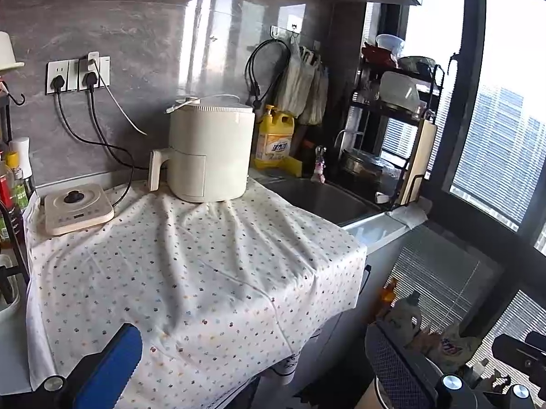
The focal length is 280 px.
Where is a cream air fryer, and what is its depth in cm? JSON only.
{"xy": [207, 150], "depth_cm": 64.5}
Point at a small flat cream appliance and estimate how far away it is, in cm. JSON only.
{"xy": [78, 207], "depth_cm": 58.7}
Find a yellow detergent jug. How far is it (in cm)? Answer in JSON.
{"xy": [275, 141], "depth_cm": 98.2}
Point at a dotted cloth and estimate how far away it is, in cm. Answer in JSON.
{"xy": [184, 283], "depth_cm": 46.3}
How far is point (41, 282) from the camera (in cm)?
40.2
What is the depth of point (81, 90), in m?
0.56
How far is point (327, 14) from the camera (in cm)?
86.1
